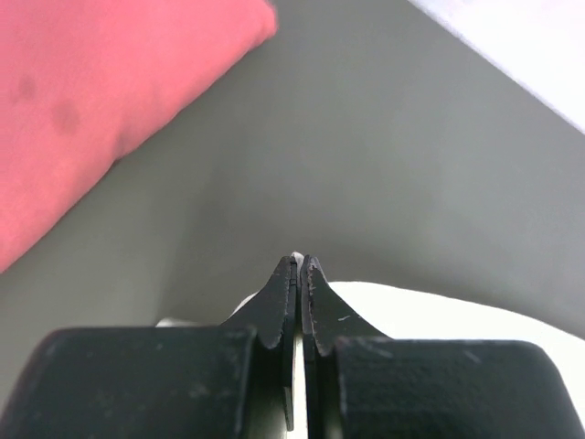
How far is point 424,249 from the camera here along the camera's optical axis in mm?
255

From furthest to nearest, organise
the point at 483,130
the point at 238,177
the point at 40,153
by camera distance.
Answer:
the point at 483,130, the point at 238,177, the point at 40,153

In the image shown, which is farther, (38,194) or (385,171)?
(385,171)

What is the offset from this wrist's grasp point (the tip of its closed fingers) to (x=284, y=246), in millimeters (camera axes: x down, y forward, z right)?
(-3, 76, -9)

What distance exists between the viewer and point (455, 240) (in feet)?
0.863

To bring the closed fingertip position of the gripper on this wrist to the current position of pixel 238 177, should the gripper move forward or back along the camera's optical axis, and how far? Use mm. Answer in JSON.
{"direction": "forward", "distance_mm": 71}

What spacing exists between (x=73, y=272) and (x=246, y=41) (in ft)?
0.524

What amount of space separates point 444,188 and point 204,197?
6.79 inches

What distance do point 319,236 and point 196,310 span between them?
3.46 inches

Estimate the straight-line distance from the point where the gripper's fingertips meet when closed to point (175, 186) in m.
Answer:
0.101

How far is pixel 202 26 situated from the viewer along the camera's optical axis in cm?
18.8

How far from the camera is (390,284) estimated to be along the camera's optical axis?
24.5 cm

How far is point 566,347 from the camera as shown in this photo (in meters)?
0.284

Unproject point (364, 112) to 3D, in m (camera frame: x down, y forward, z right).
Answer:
(-0.075, 0.248, 0.047)

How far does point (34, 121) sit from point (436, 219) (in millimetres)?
246

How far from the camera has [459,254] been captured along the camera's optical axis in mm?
263

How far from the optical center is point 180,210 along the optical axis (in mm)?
209

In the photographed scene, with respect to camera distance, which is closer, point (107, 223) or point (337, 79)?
point (107, 223)

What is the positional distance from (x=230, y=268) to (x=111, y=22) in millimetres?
141

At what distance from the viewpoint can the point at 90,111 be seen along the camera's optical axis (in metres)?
0.166

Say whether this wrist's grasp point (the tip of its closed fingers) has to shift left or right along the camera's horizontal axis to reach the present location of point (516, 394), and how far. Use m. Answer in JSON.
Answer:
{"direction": "right", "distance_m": 0.018}

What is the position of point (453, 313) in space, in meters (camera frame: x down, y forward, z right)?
(0.067, 0.255, 0.113)

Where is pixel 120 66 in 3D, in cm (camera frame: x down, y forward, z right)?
(-7.4, 17.0, -8.5)

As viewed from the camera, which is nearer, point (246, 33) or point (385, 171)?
point (246, 33)

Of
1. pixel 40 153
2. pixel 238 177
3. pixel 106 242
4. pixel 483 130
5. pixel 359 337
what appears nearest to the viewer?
pixel 359 337

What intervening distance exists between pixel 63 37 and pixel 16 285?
0.125 metres

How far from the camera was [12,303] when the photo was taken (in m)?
0.182
